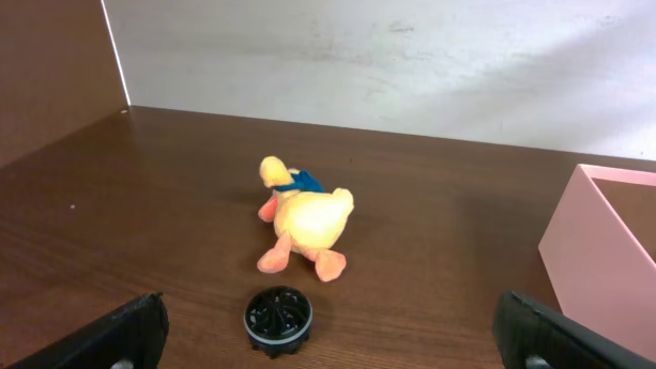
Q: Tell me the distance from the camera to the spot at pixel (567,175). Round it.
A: The spot at pixel (567,175) sits about 50 centimetres away.
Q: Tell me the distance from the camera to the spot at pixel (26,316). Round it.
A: The spot at pixel (26,316) sits about 29 centimetres away.
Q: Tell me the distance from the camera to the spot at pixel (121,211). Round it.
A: The spot at pixel (121,211) sits about 41 centimetres away.
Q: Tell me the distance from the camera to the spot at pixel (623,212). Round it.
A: The spot at pixel (623,212) sits about 32 centimetres away.
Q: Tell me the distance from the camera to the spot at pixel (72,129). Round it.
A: The spot at pixel (72,129) sits about 59 centimetres away.
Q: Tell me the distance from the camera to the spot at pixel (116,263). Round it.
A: The spot at pixel (116,263) sits about 34 centimetres away.
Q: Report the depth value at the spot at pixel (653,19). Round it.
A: Approximately 45 centimetres.
